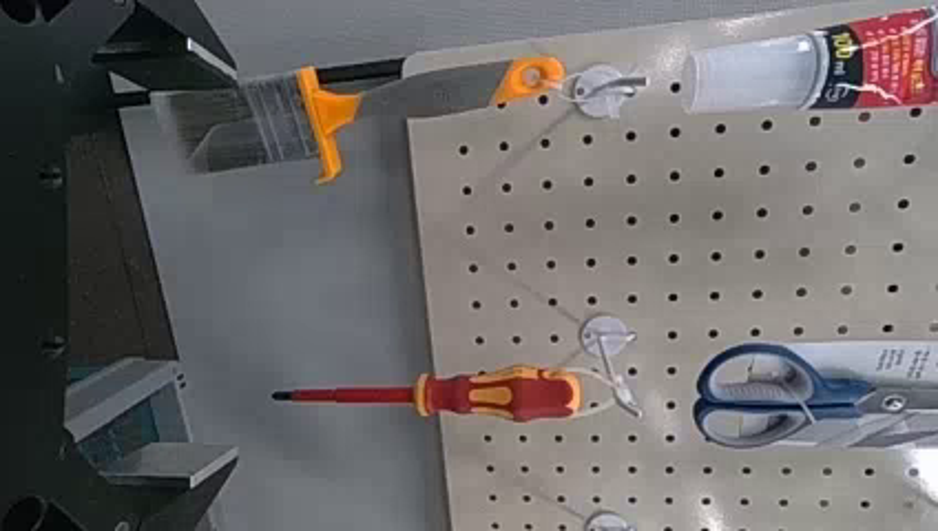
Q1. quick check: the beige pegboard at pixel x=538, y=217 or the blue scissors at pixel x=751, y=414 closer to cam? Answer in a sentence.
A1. Weighing the beige pegboard at pixel x=538, y=217 against the blue scissors at pixel x=751, y=414 for camera distance, the nearer is the blue scissors.

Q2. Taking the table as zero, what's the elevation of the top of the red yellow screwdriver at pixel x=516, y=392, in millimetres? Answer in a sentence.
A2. The top of the red yellow screwdriver at pixel x=516, y=392 is 124 mm above the table.

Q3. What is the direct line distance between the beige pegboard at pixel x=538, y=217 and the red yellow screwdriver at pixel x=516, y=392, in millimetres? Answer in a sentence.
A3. From the beige pegboard at pixel x=538, y=217 to the red yellow screwdriver at pixel x=516, y=392 it is 130 mm.

